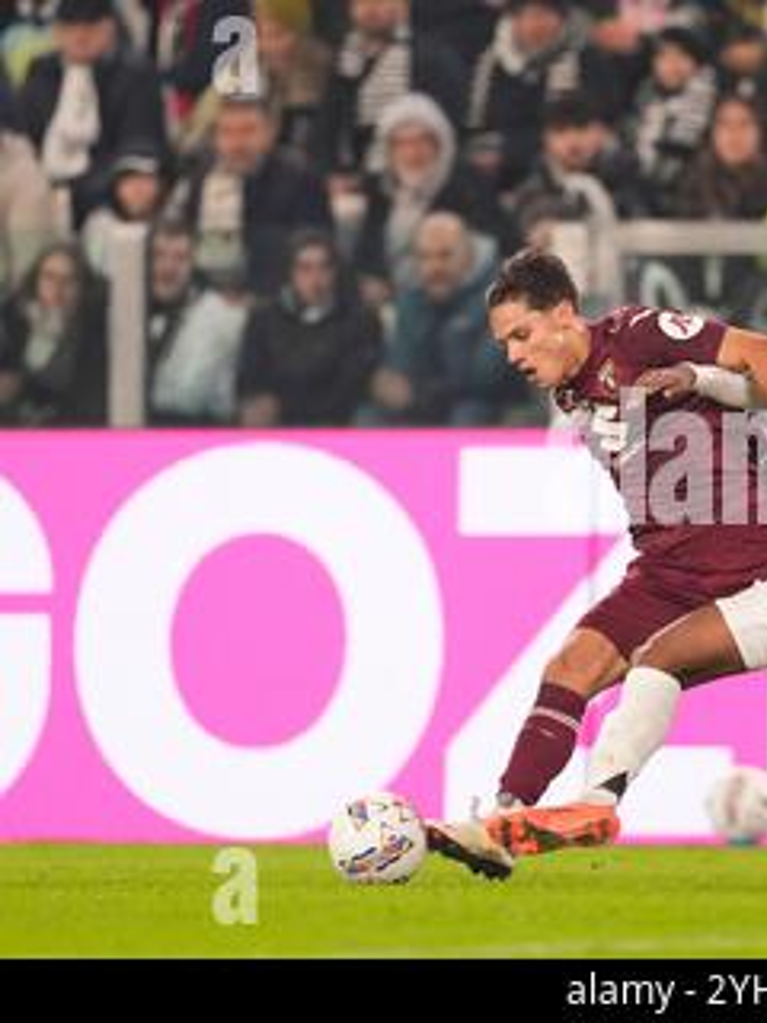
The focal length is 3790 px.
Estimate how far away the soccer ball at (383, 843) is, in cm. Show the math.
Opposite edges: (327, 838), (426, 838)
Actual size: about 26.2 cm
Apparent size = 426 - 327 = 99 px
Depth = focal length * actual size / apparent size = 3790 * 26.2 / 99 = 1003.0 cm
